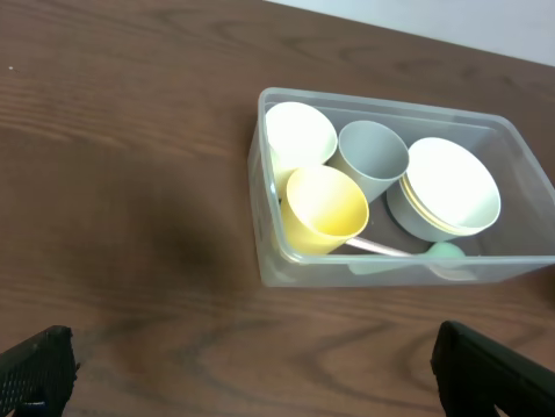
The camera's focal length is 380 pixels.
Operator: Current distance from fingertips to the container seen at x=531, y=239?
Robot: 430 mm
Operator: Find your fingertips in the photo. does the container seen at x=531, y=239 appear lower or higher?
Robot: higher
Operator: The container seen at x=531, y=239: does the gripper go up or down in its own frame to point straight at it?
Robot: down
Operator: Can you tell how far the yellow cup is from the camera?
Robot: 368 mm
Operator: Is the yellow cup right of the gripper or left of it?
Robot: right
